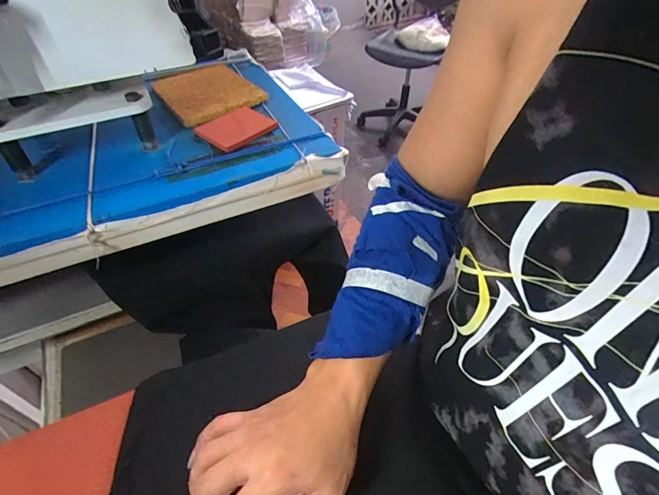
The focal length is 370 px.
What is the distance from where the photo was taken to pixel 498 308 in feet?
0.827

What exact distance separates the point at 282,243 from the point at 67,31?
371mm

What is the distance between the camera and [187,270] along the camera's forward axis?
0.518 m

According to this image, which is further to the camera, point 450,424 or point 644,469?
point 450,424

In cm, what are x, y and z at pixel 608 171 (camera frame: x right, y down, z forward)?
(11.9, -3.2, 16.7)

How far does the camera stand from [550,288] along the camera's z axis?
205 millimetres

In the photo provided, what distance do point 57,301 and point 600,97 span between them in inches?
22.64

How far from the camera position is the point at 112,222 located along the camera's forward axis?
1.295 feet

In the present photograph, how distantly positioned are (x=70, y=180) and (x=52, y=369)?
0.270 m

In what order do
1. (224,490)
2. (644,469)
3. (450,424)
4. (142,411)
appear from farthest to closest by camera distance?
(142,411) → (450,424) → (224,490) → (644,469)

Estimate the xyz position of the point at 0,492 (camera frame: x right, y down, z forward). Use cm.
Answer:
(-29.4, 21.9, 31.1)

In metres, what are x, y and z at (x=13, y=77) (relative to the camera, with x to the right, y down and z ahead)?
(-0.333, -0.179, 0.376)

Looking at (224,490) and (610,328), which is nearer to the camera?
(610,328)

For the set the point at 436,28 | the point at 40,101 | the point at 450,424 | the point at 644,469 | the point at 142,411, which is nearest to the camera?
the point at 644,469

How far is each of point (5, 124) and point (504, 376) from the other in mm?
544

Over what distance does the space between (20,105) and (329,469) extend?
48.8cm

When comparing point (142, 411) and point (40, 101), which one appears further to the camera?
point (40, 101)

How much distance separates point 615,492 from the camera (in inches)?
7.64

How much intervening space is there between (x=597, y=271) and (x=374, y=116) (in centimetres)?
275.2

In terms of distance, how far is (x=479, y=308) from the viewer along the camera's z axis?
272 mm

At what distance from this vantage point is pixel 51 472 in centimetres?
32.3

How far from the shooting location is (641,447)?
0.178 metres

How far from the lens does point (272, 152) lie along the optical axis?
0.480m
